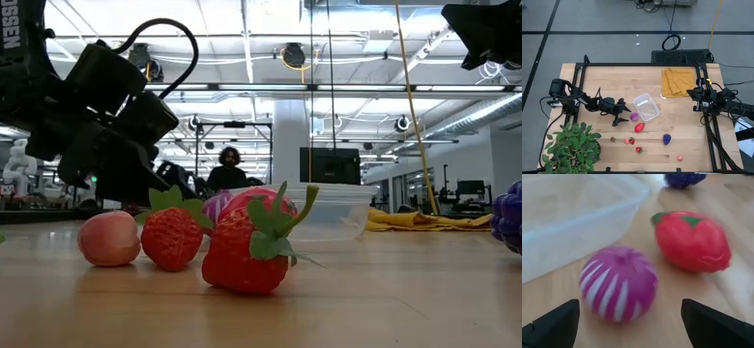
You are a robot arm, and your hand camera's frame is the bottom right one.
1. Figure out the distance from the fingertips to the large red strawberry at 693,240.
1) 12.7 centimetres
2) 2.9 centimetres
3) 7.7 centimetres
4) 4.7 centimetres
3
